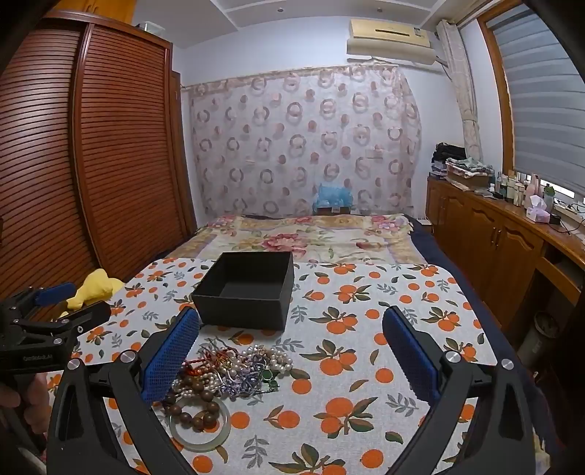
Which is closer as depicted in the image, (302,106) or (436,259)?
(436,259)

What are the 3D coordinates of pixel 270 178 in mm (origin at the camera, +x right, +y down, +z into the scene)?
(-207, -671, 2166)

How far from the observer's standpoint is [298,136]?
1965mm

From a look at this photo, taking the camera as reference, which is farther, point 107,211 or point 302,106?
point 302,106

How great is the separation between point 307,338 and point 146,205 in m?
1.177

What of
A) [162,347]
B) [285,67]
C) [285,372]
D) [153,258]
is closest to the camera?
[162,347]

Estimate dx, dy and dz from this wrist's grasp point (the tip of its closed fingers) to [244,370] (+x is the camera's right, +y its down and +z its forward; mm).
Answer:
(-53, 103, 93)

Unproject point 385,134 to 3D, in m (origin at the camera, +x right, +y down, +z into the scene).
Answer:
(0.884, -1.057, 1.803)

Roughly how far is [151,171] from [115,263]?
1.842 feet

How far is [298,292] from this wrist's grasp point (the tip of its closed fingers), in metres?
0.245

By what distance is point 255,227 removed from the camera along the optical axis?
1.511 metres

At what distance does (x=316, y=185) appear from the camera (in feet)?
7.058

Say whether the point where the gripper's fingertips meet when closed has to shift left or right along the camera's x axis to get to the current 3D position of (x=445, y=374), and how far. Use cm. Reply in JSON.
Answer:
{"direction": "right", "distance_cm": 5.2}

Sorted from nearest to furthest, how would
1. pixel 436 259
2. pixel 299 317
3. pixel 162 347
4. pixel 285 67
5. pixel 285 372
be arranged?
pixel 162 347 < pixel 285 372 < pixel 299 317 < pixel 436 259 < pixel 285 67

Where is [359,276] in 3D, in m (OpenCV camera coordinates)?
(0.123, 0.053, 0.393)

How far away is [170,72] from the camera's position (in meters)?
0.998

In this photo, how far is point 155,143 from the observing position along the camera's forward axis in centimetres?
105.6

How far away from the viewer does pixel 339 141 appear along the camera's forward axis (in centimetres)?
194.1

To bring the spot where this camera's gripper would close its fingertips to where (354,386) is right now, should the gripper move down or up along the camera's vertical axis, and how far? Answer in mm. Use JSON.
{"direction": "down", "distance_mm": 116}

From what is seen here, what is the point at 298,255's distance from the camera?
1103 mm

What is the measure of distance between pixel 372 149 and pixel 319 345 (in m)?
2.077

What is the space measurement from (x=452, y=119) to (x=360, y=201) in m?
1.389

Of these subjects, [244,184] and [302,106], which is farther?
[244,184]

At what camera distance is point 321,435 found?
0.157m

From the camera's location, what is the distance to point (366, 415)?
0.170 meters

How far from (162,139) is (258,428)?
1467 mm

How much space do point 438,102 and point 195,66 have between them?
2.571m
